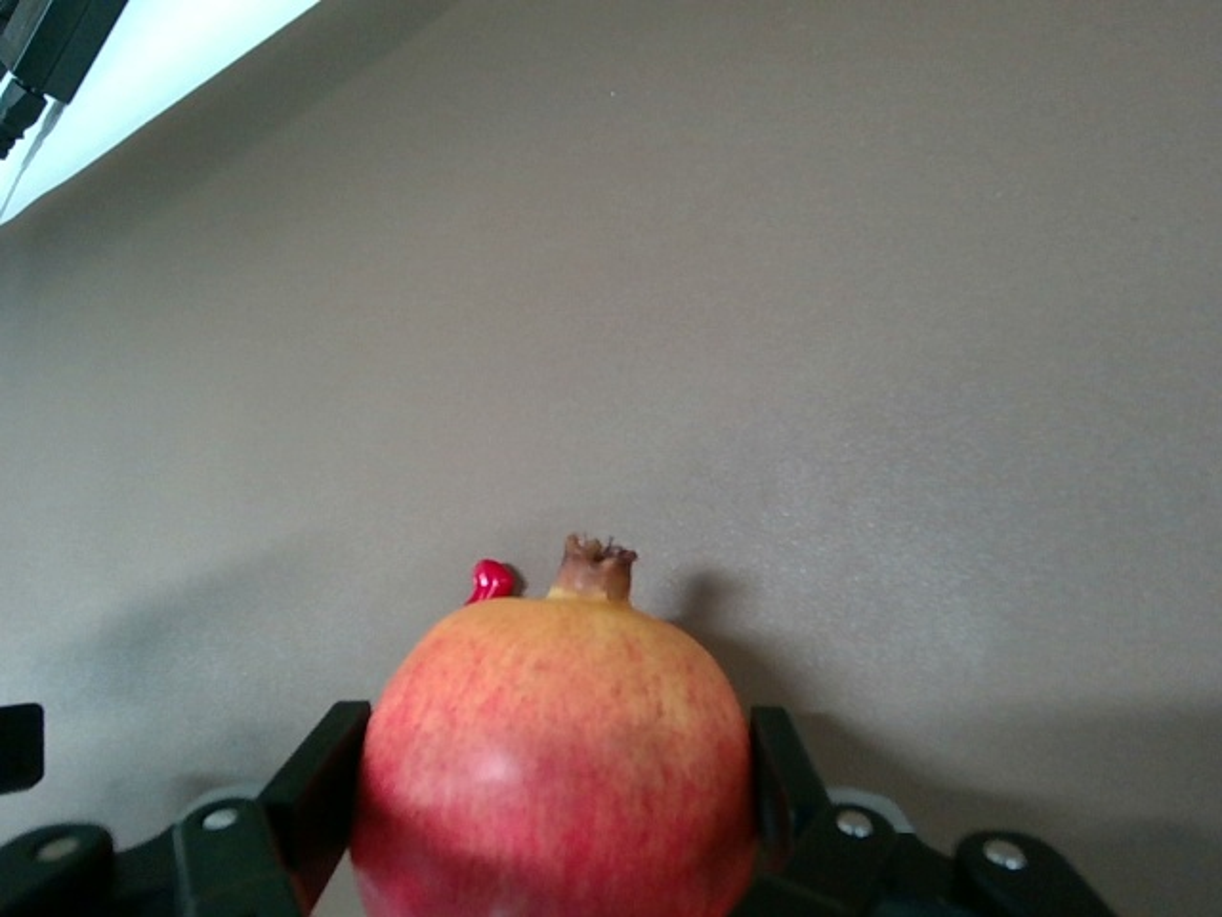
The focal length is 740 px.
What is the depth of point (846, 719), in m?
0.162
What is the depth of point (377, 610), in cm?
23.6
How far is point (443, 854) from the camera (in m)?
0.109
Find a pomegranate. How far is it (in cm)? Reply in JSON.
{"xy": [558, 755], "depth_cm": 11.3}
